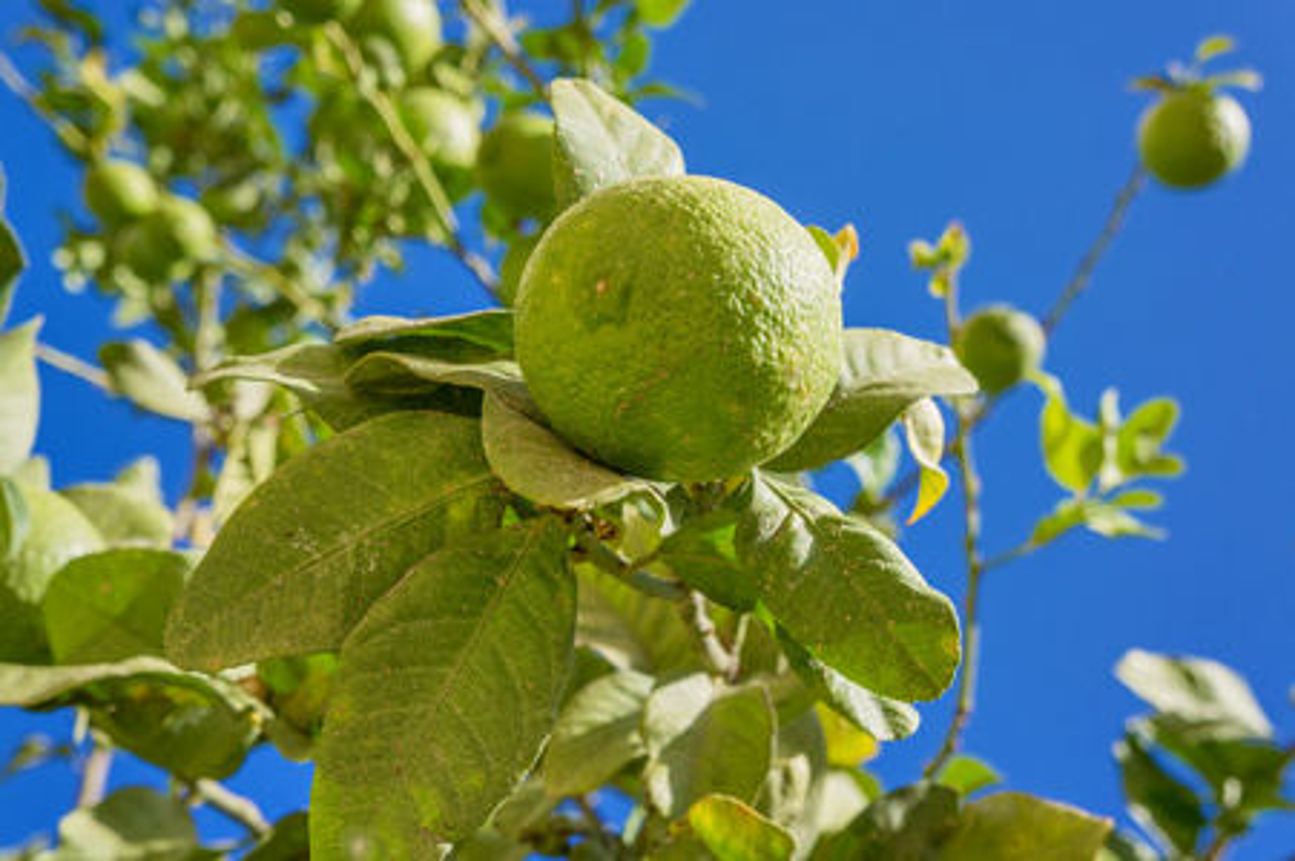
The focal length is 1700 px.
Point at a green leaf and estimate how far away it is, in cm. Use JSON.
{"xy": [334, 538], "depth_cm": 32.1}
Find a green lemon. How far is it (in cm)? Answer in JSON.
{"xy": [679, 328], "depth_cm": 30.3}
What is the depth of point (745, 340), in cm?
30.5
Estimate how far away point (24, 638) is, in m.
0.453
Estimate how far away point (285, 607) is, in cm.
31.8
